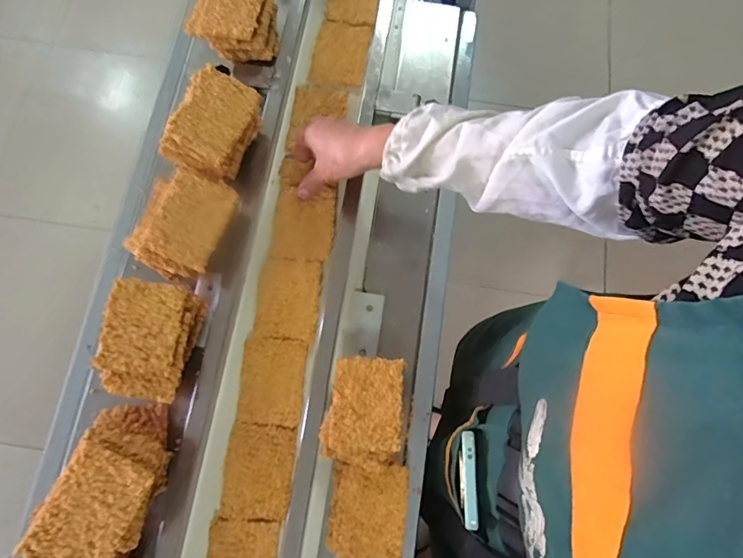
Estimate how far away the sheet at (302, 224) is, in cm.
53.2
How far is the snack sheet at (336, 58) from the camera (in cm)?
60.7
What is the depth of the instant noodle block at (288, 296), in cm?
52.0
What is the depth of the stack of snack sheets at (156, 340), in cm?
47.3
